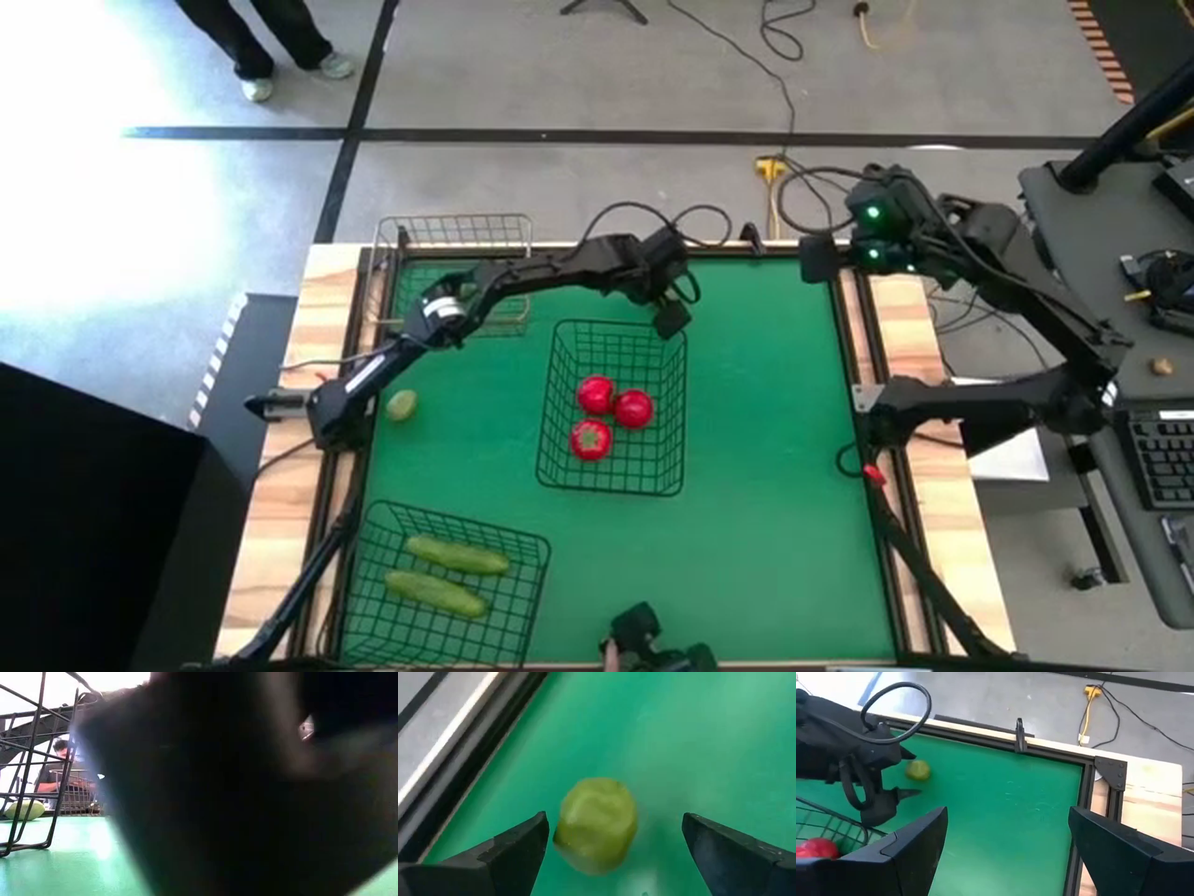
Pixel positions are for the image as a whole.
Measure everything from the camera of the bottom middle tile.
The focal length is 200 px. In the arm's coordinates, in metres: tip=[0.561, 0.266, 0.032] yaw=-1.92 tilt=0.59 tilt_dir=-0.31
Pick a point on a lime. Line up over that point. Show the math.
Lime: pixel (596, 824)
Going straight down, the gripper lands at: (617, 821)
Offset right in the image: about -0.011 m
Offset up in the image: about -0.002 m
Image right, in the arm's axes = (cos(yaw), sin(yaw)) = (cos(-1.92), sin(-1.92)) = (-0.342, -0.940)
Image up, in the arm's axes = (-sin(yaw), cos(yaw)) = (0.940, -0.342)
Move = offset right * image right + offset up * image up = -0.011 * (-0.342, -0.940) + (-0.002) * (0.940, -0.342) = (0.002, 0.011) m
New position = tip + move = (0.561, 0.266) + (0.002, 0.011) = (0.563, 0.277) m
Distance to move = sqrt(0.002^2 + 0.011^2) = 0.011 m
Lined up to begin with (within 0.02 m)? 0.011 < 0.02, so yes
